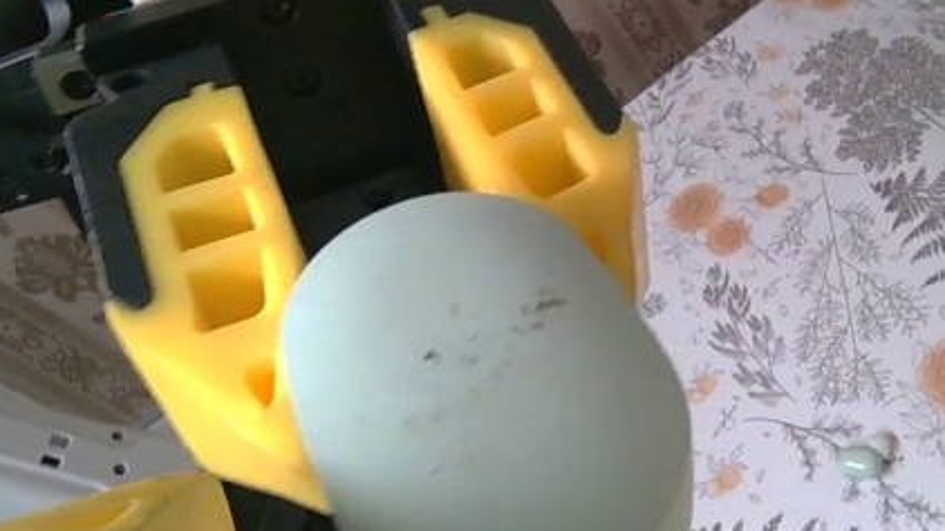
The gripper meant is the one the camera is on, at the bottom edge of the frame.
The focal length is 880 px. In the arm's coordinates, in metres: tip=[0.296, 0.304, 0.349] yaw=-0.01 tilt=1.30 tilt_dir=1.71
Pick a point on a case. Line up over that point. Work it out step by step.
Case: pixel (480, 402)
Spot straight below the gripper: (606, 509)
Error right in the image ~ -0.008 m
Error up in the image ~ 0.008 m
Image right, in the arm's axes = (cos(yaw), sin(yaw)) = (cos(-0.01), sin(-0.01)) = (1.000, -0.010)
Image up, in the arm's axes = (-sin(yaw), cos(yaw)) = (0.010, 1.000)
Move = error right * image right + error up * image up = -0.008 * (1.000, -0.010) + 0.008 * (0.010, 1.000) = (-0.008, 0.008) m
New position = tip + move = (0.296, 0.304) + (-0.008, 0.008) = (0.288, 0.312) m
Length of the move = sqrt((-0.008)**2 + 0.008**2) = 0.011 m
Lined up before moving (within 0.02 m)? 0.011 < 0.02, so yes
